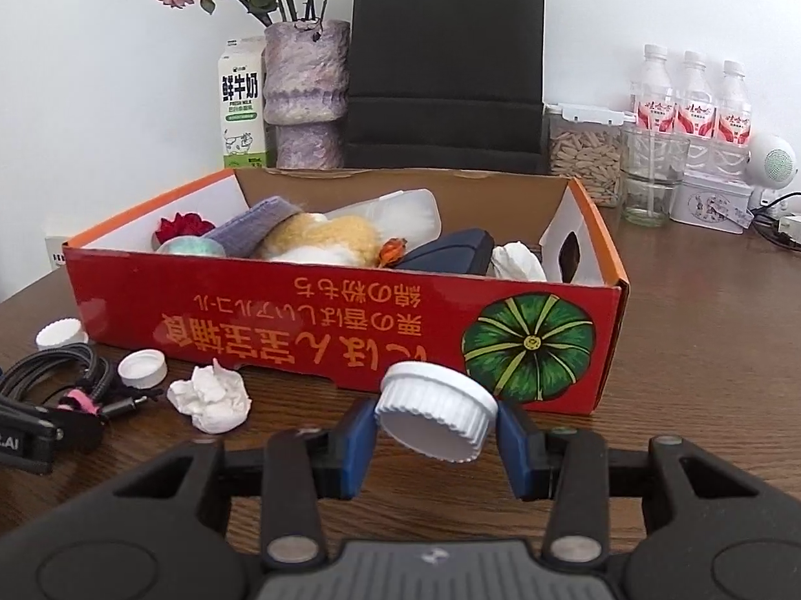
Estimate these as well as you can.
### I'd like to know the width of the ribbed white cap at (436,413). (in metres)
about 0.036m

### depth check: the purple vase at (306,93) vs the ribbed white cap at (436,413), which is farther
the purple vase

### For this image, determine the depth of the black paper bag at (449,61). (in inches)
about 21.8in

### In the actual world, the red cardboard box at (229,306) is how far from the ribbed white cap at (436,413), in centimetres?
about 14.5cm

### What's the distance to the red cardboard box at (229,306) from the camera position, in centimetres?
about 22.9cm

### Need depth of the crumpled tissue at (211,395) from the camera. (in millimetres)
about 206mm

